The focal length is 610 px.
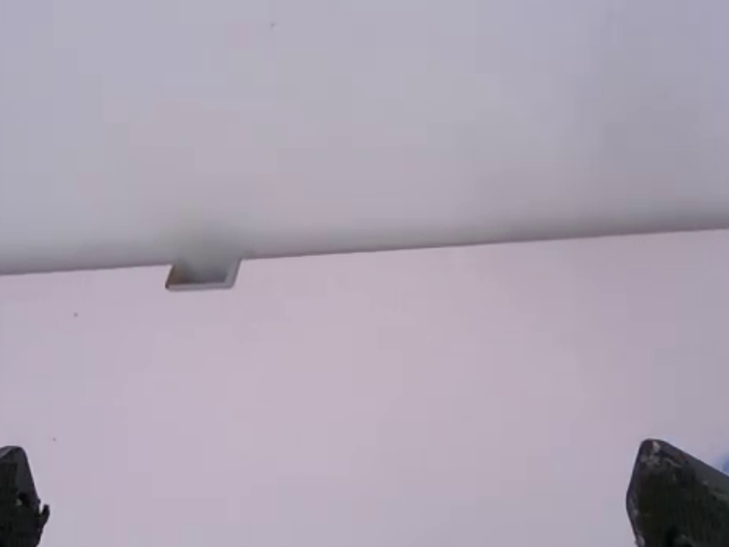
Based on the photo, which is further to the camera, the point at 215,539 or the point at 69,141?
the point at 69,141

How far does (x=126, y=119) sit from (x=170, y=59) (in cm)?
6.9

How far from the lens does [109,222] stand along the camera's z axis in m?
0.54

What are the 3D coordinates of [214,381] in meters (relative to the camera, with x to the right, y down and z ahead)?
(-0.112, 0.080, 0.452)

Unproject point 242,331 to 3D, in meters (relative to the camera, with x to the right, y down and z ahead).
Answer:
(-0.096, 0.045, 0.478)

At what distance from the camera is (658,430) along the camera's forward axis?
0.38 m

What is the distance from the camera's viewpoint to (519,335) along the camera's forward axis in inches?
17.18

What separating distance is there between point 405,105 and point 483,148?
0.07 m

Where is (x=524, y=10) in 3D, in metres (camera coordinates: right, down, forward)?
(0.101, -0.167, 0.386)

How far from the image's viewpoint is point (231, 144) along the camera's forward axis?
47.3 centimetres

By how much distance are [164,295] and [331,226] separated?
0.15 m

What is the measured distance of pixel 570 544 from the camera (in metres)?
0.34

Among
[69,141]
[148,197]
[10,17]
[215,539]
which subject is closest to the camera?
[215,539]

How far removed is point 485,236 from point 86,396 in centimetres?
34.7

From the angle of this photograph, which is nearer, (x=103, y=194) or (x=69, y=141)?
(x=69, y=141)

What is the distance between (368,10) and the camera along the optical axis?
0.39 meters

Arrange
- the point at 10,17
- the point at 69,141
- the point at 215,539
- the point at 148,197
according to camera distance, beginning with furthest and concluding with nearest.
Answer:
the point at 148,197, the point at 69,141, the point at 10,17, the point at 215,539

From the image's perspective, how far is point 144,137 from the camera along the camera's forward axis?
473 millimetres

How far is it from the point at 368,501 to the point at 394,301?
0.15 m

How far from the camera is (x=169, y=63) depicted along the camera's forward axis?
426mm

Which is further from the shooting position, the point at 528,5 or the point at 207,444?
the point at 207,444

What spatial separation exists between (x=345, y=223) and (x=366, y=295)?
0.08m

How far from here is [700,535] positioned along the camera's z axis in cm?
8.0
